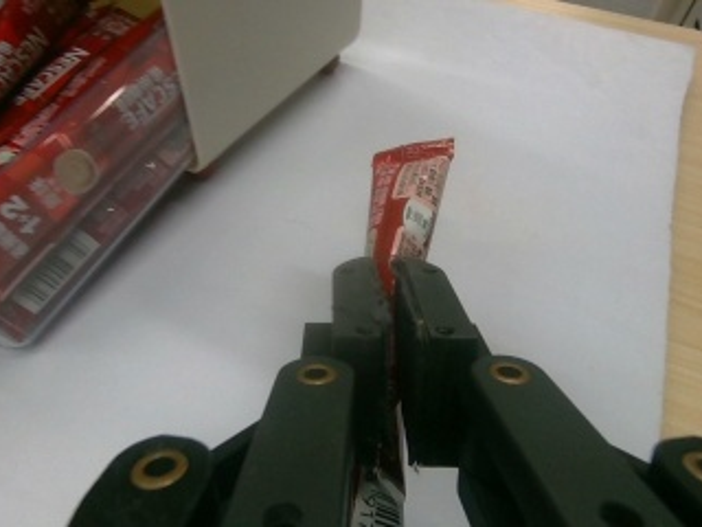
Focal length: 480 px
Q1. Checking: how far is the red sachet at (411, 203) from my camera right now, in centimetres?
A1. around 12 cm

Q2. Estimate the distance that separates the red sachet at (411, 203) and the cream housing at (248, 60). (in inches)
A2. around 5 in

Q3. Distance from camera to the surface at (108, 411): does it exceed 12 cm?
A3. yes

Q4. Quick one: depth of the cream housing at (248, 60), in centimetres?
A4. around 21 cm

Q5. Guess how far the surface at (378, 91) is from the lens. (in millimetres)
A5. around 295 mm

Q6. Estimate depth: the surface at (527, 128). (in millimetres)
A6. around 279 mm

